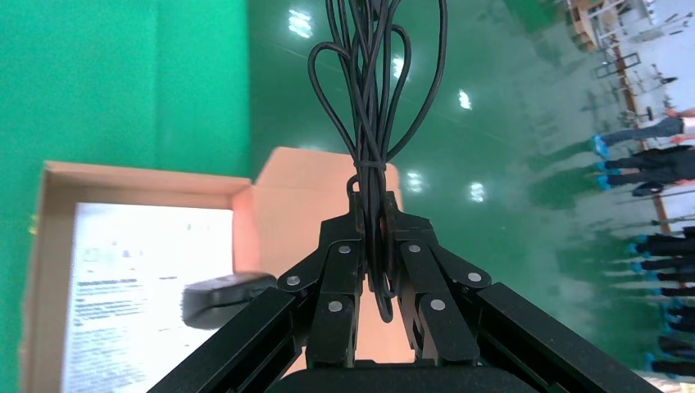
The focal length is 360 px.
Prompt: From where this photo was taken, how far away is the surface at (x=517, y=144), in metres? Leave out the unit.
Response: 2.089

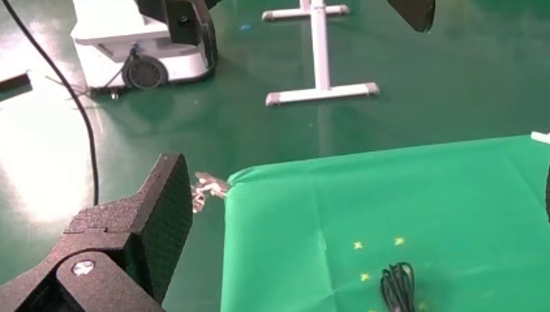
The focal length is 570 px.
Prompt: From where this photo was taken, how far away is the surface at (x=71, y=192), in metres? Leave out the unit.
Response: 1.689

